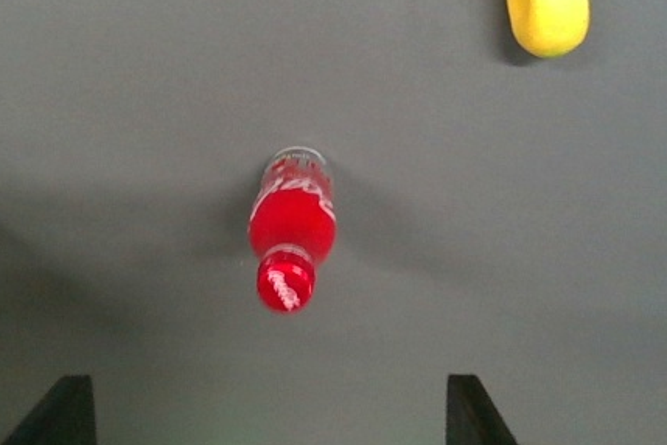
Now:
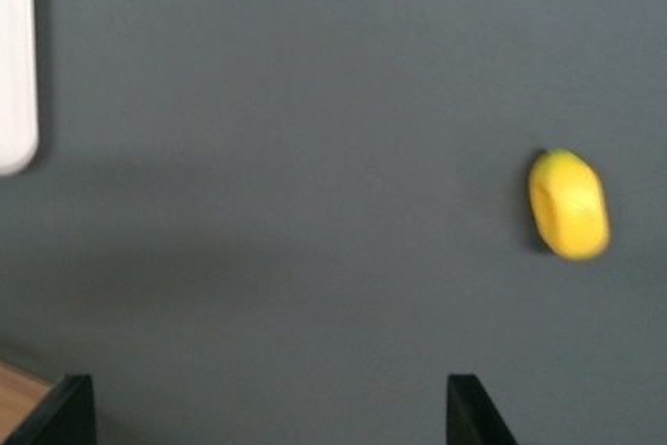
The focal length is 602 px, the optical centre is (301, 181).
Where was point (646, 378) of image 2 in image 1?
[621, 235]
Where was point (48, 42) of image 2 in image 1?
out of view
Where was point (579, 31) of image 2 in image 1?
out of view
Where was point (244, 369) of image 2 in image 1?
[164, 184]
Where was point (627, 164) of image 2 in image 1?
out of view
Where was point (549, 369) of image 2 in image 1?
[513, 214]
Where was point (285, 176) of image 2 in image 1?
out of view
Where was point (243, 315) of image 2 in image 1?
[165, 115]
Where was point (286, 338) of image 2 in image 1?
[214, 148]
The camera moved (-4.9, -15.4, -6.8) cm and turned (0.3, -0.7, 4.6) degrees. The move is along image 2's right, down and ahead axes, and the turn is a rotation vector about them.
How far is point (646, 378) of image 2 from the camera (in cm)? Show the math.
In image 1: (621, 235)
Lens distortion: small
Without the rotation = (621, 235) rotated by (-0.3, 0.7, -4.6) degrees = (634, 212)
Parallax in y = 212 - 378 = -166 px
Pixels from centre = 212 - 181 = 31 px
Depth = (focal length × move down - pixels from centre × move ahead) / parallax = (602 × (-15.4) - 31 × (-6.8)) / (-166) = (-9270.8 - (-210.8)) / (-166) = -9060 / (-166) = 54.6 cm
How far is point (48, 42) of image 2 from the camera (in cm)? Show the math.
In image 1: out of view, so can't triangulate
Depth ≈ 45.2 cm
